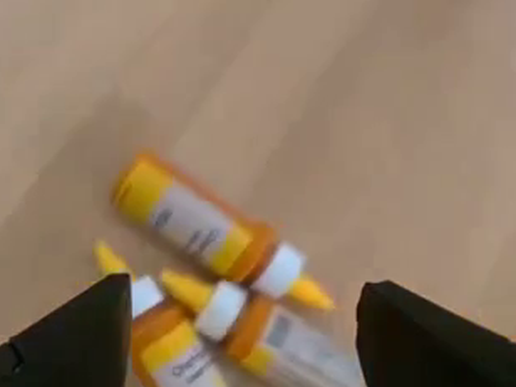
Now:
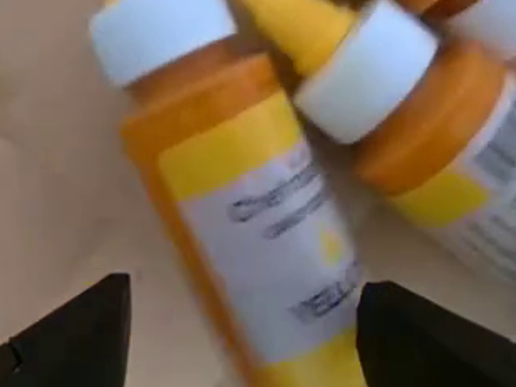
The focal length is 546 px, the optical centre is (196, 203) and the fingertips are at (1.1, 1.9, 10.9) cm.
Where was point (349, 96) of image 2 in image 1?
[214, 321]
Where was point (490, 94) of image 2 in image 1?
[268, 314]
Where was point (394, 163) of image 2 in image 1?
[236, 346]
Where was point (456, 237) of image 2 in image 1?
[267, 375]
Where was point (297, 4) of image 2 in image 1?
[189, 285]
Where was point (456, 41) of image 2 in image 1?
[253, 294]
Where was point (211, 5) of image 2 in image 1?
[156, 292]
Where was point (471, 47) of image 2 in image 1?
[259, 296]
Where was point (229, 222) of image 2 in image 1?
[172, 376]
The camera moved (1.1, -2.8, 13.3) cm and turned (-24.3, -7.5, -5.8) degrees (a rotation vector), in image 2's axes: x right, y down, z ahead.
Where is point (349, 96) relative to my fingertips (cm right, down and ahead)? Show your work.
In image 1: (214, 321)
Lens distortion: small
Corrected for the turn = (214, 321) rotated by (24.3, 7.5, 5.8) degrees = (287, 91)
Shift in x = 287 − 349 = -62 px
Pixels from centre = 287 − 196 = 91 px
Depth = (focal length × move right − pixels from centre × move ahead) ÷ shift = (546 × 1.1 − 91 × 13.3) ÷ (-62) = (600.6 − 1210.3) ÷ (-62) = -609.7 ÷ (-62) = 9.8 cm
Right of the camera = (x − centre x) × depth ÷ focal length = (349 − 196) × 9.8 ÷ 546 = 2.7 cm
Down from the camera = (y − centre y) × depth ÷ focal length = (96 − 203) × 9.8 ÷ 546 = -1.9 cm
From the fingertips = (right, down, depth) − fingertips = (2.7, -1.9, 9.8) − (1.1, 1.9, 10.9) = (1.6, -3.8, -1.1) cm
Would the fingertips close on that exact spot? no
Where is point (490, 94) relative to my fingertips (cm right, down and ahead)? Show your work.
In image 1: (268, 314)
Lens distortion: small
Corrected for the turn = (268, 314) rotated by (24.3, 7.5, 5.8) degrees = (344, 90)
Shift in x = 344 − 490 = -146 px
Pixels from centre = 344 − 196 = 148 px
Depth = (focal length × move right − pixels from centre × move ahead) ÷ shift = (546 × 1.1 − 148 × 13.3) ÷ (-146) = (600.6 − 1968.4) ÷ (-146) = -1367.8 ÷ (-146) = 9.4 cm
Right of the camera = (x − centre x) × depth ÷ focal length = (490 − 196) × 9.4 ÷ 546 = 5.1 cm
Down from the camera = (y − centre y) × depth ÷ focal length = (94 − 203) × 9.4 ÷ 546 = -1.9 cm
From the fingertips = (right, down, depth) − fingertips = (5.1, -1.9, 9.4) − (1.1, 1.9, 10.9) = (4.0, -3.8, -1.5) cm
Would the fingertips close on that exact spot? no
